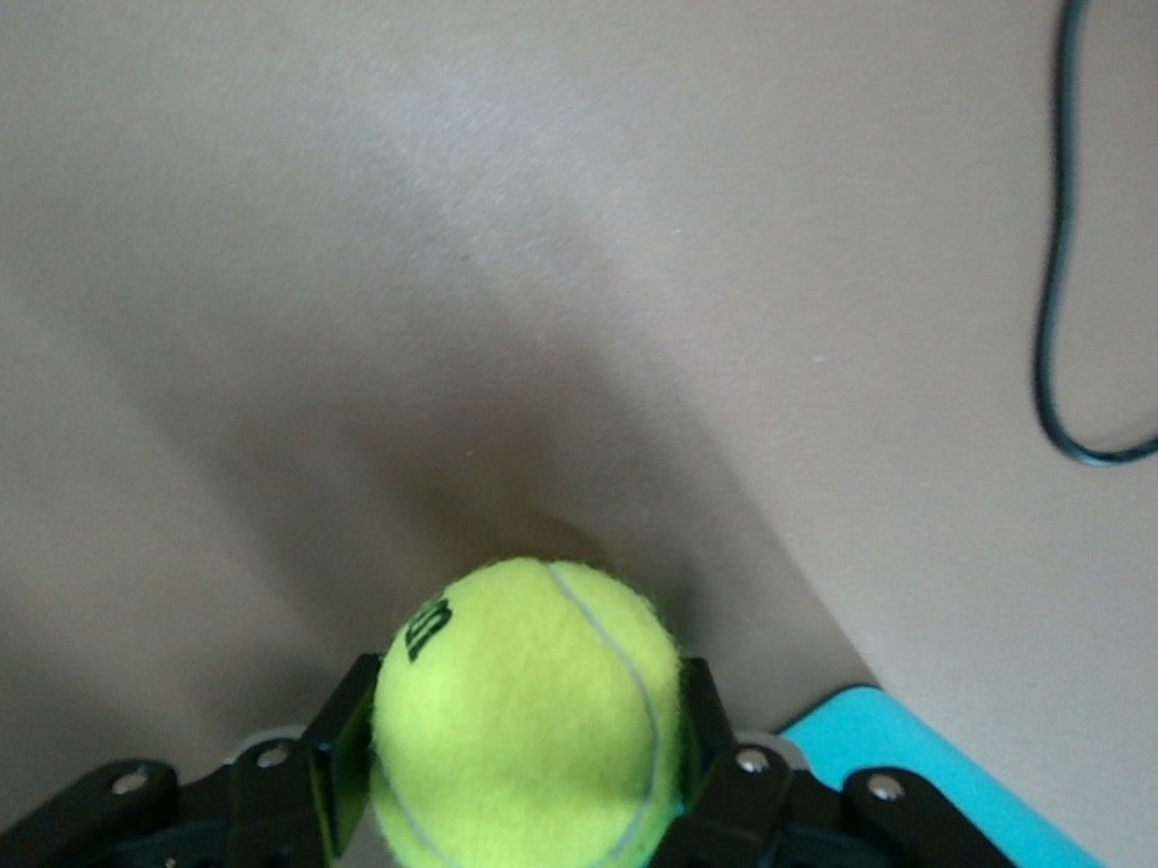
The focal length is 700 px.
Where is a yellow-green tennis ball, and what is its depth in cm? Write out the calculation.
Pixel: (529, 691)
Edge pixels: (373, 713), (679, 713)
Apparent span = 679 − 373 = 306 px
Actual span ≈ 6.0 cm
Depth = focal length × actual span ÷ apparent span = 700 × 6.0 ÷ 306 = 13.7 cm
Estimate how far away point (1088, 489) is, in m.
0.195
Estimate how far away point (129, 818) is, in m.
0.099
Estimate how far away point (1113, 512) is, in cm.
19.7
